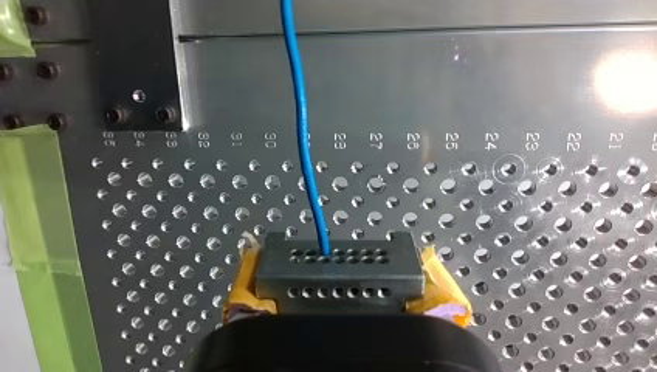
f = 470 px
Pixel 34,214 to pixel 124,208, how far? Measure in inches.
Approximately 2.5 in.
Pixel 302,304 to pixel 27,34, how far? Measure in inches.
Approximately 10.2 in.
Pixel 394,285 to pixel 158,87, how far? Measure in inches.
Approximately 8.1 in.
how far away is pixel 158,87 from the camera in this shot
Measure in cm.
Approximately 26.1 cm.
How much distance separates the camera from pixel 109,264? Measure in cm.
30.7 cm or so.
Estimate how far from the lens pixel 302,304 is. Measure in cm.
Depth: 11.3 cm.
